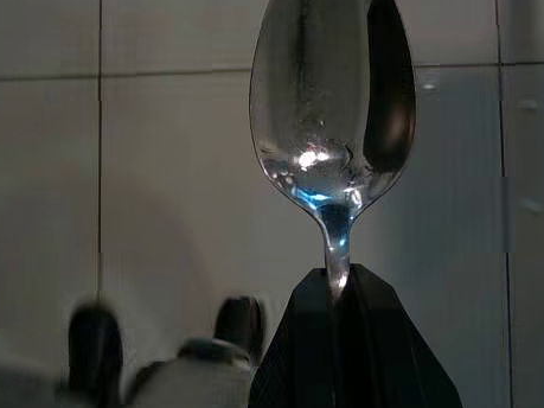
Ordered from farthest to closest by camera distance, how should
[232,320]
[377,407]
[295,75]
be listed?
[232,320]
[295,75]
[377,407]

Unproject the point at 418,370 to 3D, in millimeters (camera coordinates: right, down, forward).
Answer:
(22, 25, 71)

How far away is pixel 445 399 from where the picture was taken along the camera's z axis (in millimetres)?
69

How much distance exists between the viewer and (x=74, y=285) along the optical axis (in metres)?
0.672

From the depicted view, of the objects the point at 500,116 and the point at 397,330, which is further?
the point at 500,116

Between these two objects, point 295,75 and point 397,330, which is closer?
point 397,330

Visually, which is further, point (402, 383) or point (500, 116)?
point (500, 116)

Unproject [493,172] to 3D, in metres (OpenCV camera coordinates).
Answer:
(0.309, -0.044, 0.662)

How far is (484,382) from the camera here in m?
0.632

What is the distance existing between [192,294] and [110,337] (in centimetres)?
12.4

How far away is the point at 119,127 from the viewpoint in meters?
0.695

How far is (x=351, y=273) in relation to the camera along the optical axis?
10.2 cm

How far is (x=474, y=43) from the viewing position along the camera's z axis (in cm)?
68.4

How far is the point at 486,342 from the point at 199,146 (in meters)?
0.481

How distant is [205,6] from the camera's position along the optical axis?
714 millimetres

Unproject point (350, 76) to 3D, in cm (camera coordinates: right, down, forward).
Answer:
(1.8, -2.9, 11.1)

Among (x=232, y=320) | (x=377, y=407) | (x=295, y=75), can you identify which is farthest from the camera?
(x=232, y=320)

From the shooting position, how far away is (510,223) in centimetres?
65.4

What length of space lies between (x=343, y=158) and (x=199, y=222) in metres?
0.577

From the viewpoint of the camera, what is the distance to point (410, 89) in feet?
0.373

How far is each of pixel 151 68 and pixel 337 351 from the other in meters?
0.691

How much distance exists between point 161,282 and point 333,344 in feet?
2.036

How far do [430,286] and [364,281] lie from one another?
1.948 feet
